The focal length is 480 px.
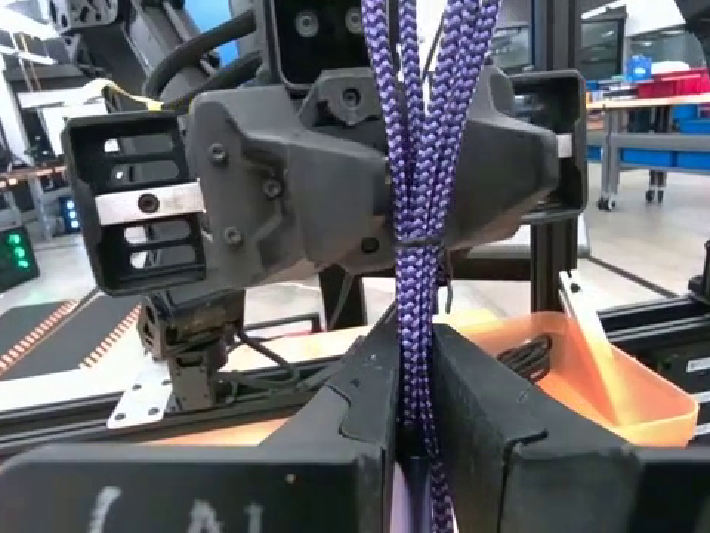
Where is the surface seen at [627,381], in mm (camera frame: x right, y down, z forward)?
(214, 90, 369)

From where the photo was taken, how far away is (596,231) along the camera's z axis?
135.85 inches

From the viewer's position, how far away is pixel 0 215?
4357 mm

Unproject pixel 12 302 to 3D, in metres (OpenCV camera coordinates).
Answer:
(-2.606, 0.277, 3.666)

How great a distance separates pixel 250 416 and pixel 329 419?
1.360 feet

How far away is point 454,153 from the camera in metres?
0.092

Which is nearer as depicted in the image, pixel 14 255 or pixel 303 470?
pixel 303 470

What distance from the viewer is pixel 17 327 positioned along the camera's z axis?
310.6 centimetres

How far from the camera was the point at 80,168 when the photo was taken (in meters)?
0.160

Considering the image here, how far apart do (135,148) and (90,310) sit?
356.2 centimetres

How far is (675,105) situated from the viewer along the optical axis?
10.806 feet

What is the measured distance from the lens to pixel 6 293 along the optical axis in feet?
12.806

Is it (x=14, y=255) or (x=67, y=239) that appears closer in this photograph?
(x=14, y=255)

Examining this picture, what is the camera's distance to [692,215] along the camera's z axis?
11.720 feet

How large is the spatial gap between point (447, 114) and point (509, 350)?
0.397 meters

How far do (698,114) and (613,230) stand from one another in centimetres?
92.1

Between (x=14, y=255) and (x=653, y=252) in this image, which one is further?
(x=14, y=255)
